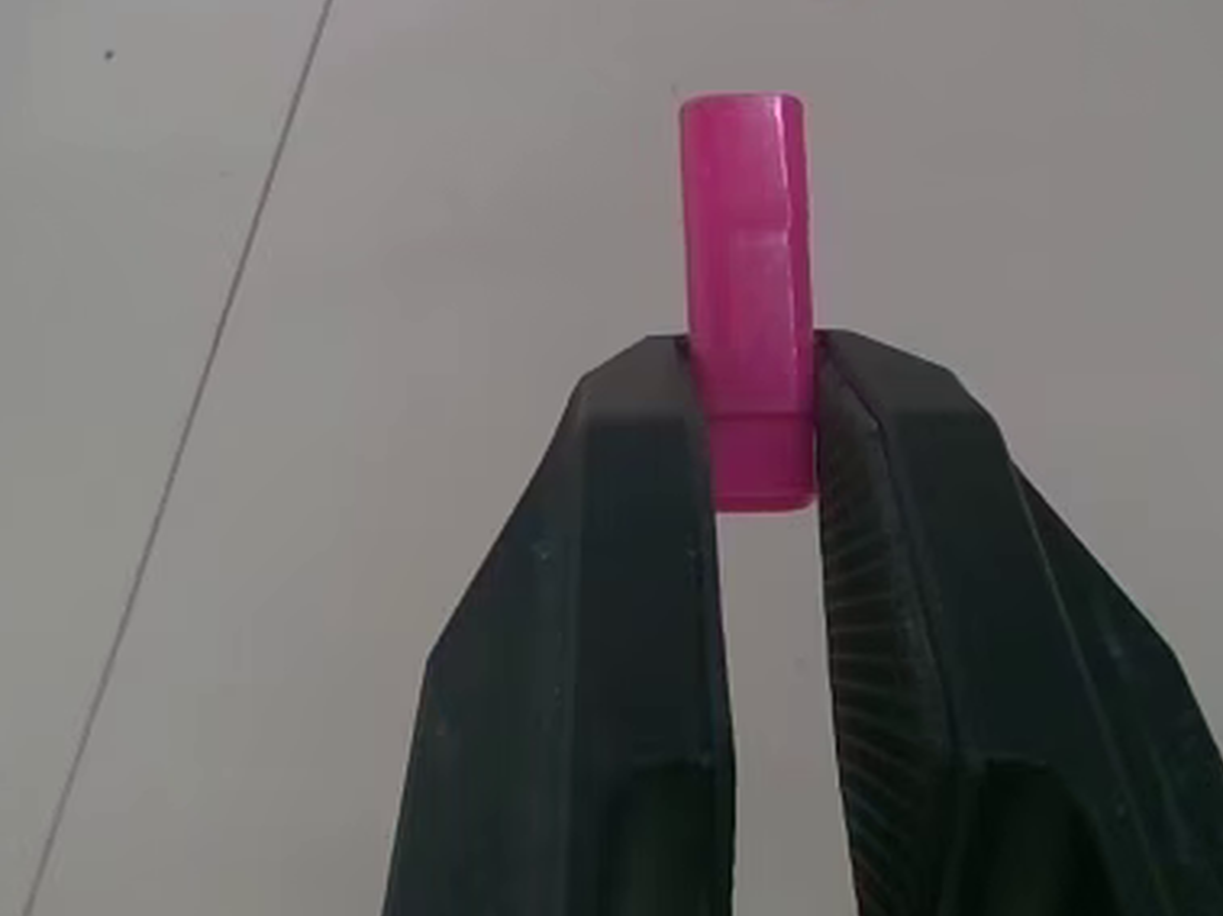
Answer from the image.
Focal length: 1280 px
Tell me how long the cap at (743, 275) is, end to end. 3.2 cm or so.
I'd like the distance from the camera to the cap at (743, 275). It's about 9.7 cm away.
